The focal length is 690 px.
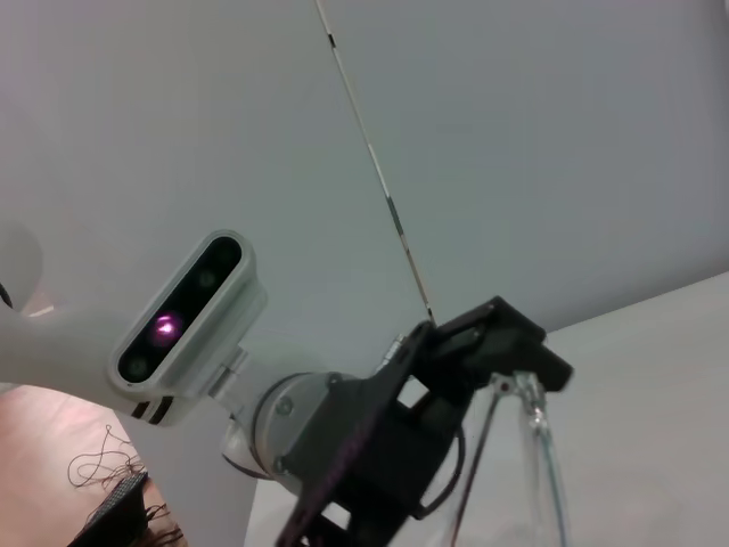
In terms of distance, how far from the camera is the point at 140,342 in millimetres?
374

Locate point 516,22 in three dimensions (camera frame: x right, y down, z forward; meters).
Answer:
(0.136, -0.239, 0.655)

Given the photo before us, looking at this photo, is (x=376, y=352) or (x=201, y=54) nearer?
(x=201, y=54)

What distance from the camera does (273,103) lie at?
2.190 ft

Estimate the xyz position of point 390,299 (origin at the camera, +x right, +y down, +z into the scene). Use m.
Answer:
(0.020, 0.025, 0.750)

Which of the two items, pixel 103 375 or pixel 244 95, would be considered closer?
pixel 103 375

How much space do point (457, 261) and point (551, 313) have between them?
126mm

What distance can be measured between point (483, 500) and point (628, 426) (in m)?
0.136

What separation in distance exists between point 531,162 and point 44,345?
0.496 meters

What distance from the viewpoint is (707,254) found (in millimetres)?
751

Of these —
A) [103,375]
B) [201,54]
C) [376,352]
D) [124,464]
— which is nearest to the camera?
[103,375]

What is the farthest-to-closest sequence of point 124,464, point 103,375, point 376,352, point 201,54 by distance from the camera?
point 124,464, point 376,352, point 201,54, point 103,375

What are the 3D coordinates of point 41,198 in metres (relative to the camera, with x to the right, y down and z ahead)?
(-0.328, -0.077, 0.691)

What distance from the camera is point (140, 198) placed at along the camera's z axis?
2.283 ft

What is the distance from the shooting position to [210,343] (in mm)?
386

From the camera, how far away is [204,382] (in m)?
0.387

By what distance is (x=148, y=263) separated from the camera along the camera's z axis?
0.722 metres

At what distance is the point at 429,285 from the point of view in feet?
2.450

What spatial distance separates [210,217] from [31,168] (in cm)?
17.5

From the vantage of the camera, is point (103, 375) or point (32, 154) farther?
point (32, 154)

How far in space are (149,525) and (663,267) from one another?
64.54 inches

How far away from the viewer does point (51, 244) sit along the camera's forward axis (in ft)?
2.329

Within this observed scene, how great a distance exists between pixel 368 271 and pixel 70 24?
14.42 inches
